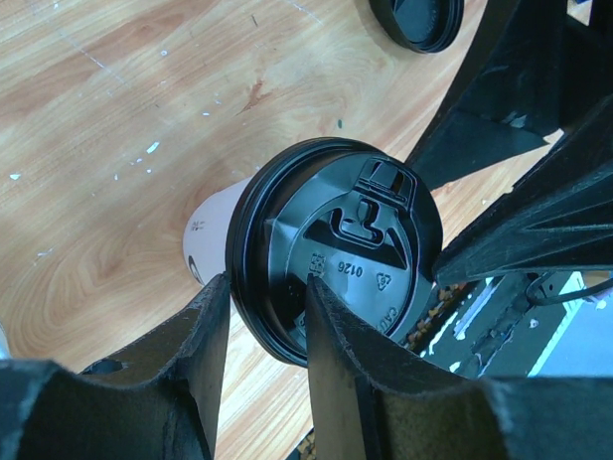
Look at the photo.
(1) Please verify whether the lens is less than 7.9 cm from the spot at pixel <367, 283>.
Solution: no
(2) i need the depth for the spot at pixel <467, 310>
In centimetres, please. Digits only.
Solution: 38.5
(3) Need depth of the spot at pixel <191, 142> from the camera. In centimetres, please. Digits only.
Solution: 24.7
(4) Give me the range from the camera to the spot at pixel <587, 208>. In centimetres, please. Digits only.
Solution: 15.0
